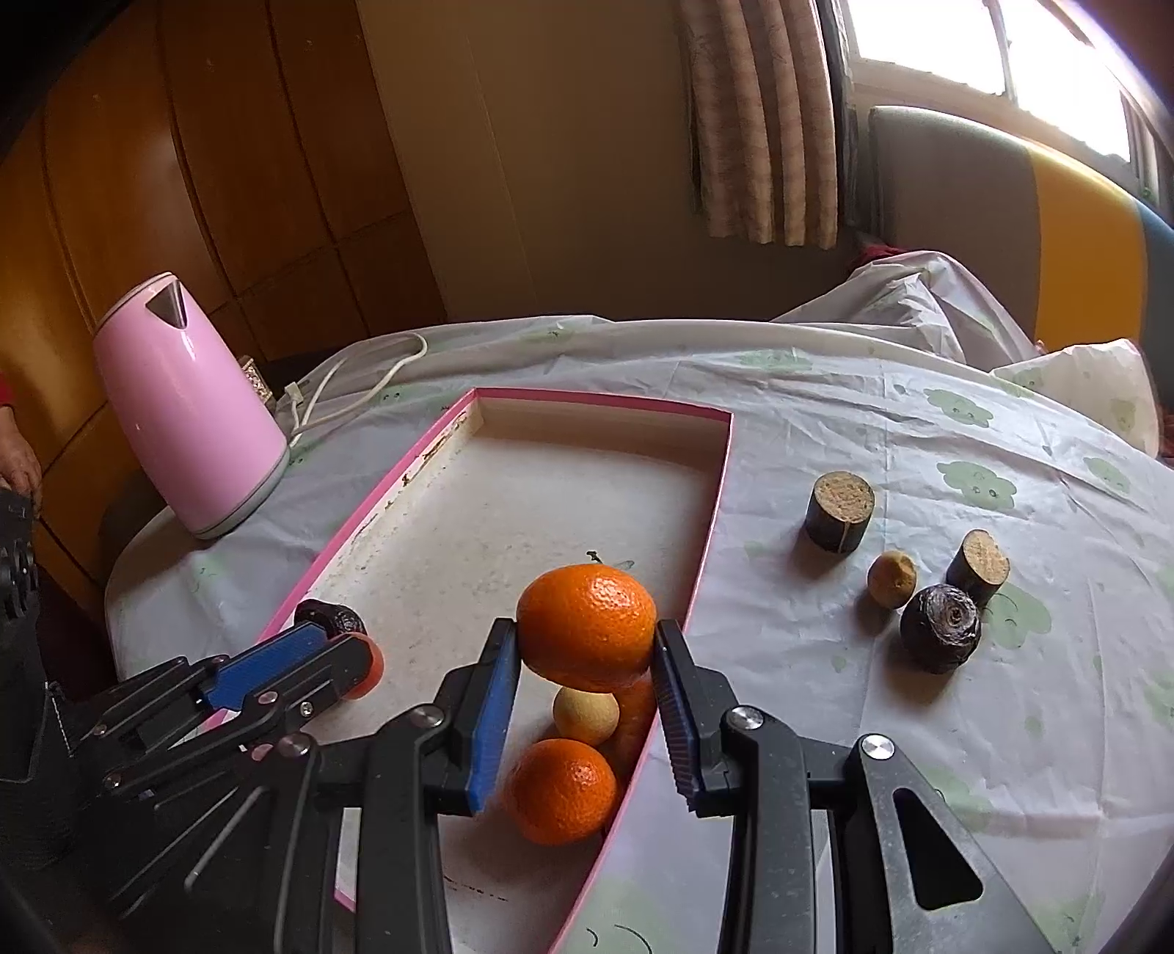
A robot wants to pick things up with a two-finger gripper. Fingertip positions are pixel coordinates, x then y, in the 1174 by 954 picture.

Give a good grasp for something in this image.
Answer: [[790, 503], [880, 541]]

